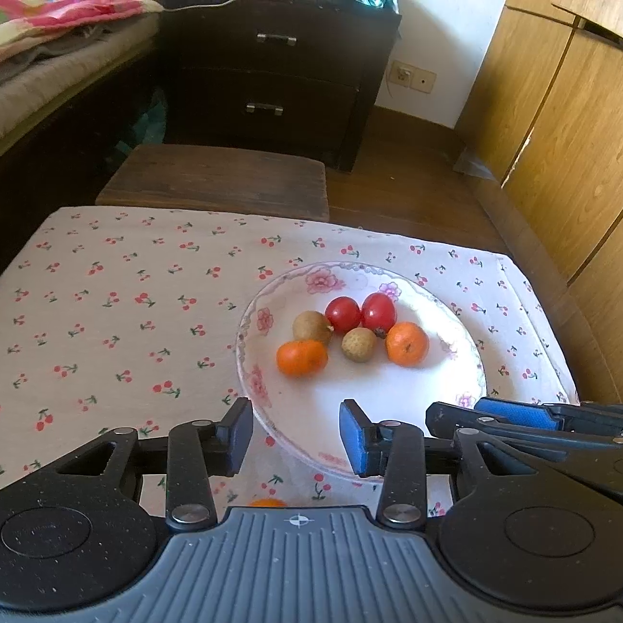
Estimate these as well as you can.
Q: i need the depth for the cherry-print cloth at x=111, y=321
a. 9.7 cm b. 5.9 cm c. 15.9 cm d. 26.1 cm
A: d.
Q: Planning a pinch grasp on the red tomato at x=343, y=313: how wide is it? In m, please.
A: 0.025 m
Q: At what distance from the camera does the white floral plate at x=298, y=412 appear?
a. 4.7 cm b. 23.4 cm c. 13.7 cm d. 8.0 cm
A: b.
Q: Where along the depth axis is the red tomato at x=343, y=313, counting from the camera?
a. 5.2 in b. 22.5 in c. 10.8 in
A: c.
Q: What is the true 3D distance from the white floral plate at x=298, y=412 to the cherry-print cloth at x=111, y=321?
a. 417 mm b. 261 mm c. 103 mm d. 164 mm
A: d.
